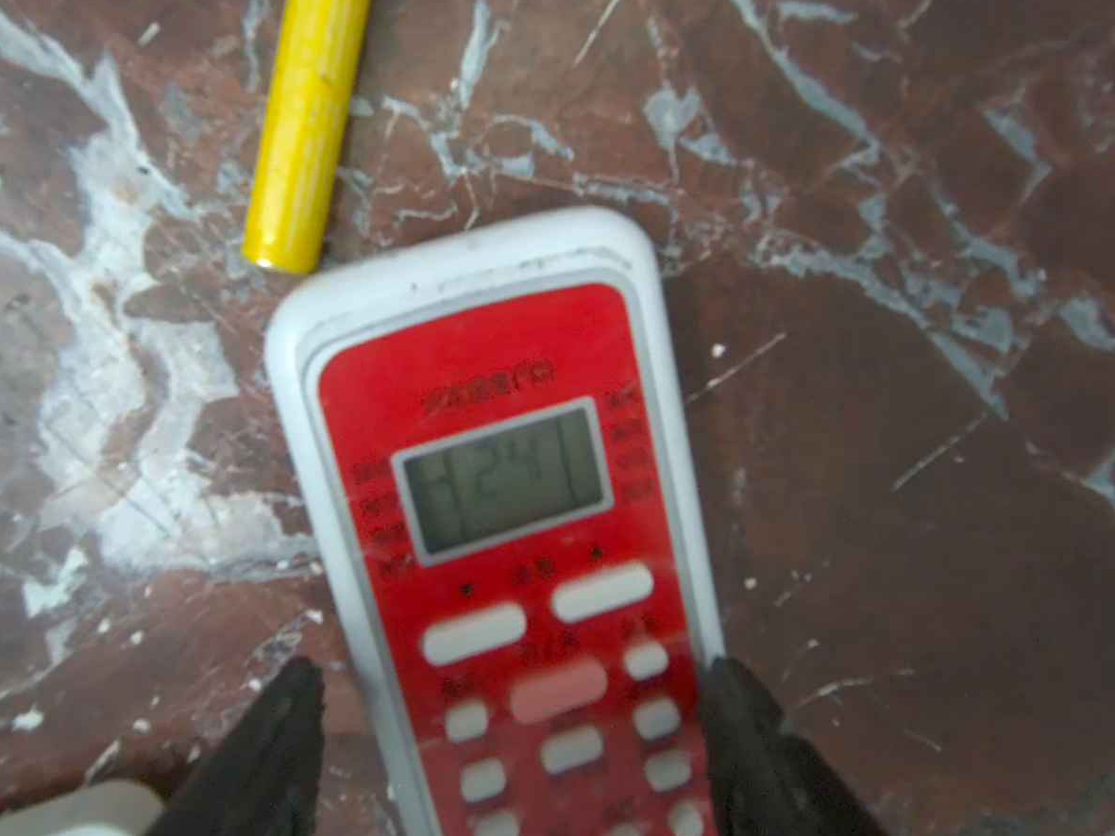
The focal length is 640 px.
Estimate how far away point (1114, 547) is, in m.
0.122
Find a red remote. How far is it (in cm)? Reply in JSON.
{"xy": [507, 617], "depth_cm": 9.0}
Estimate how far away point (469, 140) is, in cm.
9.6
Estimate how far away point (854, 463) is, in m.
0.112
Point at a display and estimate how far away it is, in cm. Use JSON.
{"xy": [502, 479], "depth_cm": 8.8}
